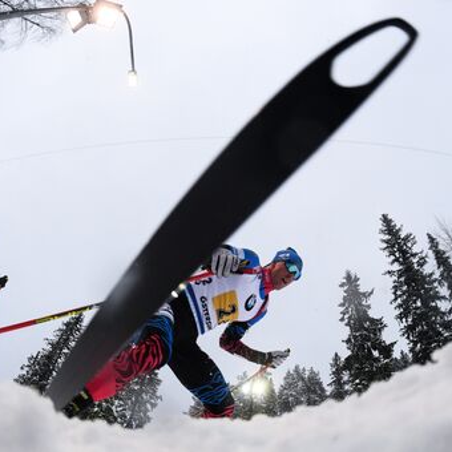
Need depth of the foreground ski @ (x=218, y=221) from the camera. Round it. -> Around 22 inches
Need depth of the surface at (x=140, y=278) from the camera. Round it. -> Around 24 inches
Need depth of the surface at (x=116, y=310) from the camera. Round it. -> Around 24 inches
